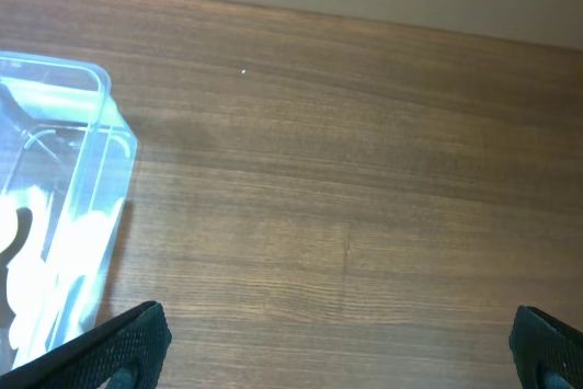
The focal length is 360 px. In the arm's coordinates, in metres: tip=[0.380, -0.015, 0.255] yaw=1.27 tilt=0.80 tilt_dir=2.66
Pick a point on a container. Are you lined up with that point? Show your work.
Container: pixel (63, 138)
Spot straight below the gripper: (288, 322)
Gap right in the picture ≈ -0.241 m
Gap up in the picture ≈ 0.175 m
Picture right, in the arm's axes = (cos(yaw), sin(yaw)) = (cos(1.27), sin(1.27)) = (0.296, 0.955)
Picture up, in the arm's axes = (-sin(yaw), cos(yaw)) = (-0.955, 0.296)
Move = gap right · picture right + gap up · picture up = -0.241 · (0.296, 0.955) + 0.175 · (-0.955, 0.296) = (-0.238, -0.178) m
Goal = tip + move = (0.380, -0.015) + (-0.238, -0.178) = (0.142, -0.193) m
Distance to move = √((-0.238)² + (-0.178)²) = 0.297 m
Lined up (within 0.02 m)? 0.297 ≥ 0.02, so no
